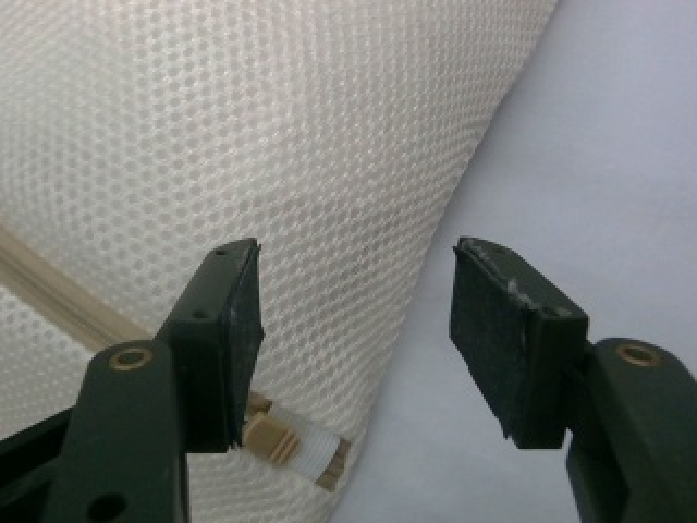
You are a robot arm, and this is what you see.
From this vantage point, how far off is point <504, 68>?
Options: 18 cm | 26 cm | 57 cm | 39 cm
18 cm
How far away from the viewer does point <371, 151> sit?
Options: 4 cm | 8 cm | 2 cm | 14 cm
14 cm
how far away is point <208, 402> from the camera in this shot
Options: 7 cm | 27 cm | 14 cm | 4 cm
7 cm
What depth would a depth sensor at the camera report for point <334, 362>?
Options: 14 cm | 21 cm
14 cm
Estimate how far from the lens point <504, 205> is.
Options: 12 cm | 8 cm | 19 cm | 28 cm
19 cm
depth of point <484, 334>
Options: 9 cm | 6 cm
9 cm
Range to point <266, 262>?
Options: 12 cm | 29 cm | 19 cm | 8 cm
12 cm
